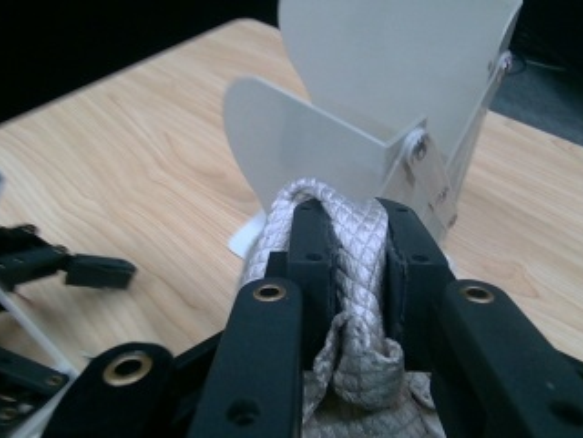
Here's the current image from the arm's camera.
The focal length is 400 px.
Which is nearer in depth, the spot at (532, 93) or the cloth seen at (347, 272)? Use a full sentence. Of the two, the spot at (532, 93) and the cloth seen at (347, 272), the one nearest the camera is the cloth seen at (347, 272).
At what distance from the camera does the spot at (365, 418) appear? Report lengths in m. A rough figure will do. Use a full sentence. Relative to the camera, the spot at (365, 418) sits at a depth of 0.08 m.
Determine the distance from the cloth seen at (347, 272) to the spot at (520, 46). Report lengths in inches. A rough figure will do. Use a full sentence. The 3D distance between the cloth seen at (347, 272) and the spot at (520, 46) comes to 79 in.
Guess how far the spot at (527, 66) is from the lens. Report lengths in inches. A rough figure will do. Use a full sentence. Looking through the camera, the spot at (527, 66) is about 63 in away.
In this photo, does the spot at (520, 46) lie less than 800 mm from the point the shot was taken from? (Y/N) N
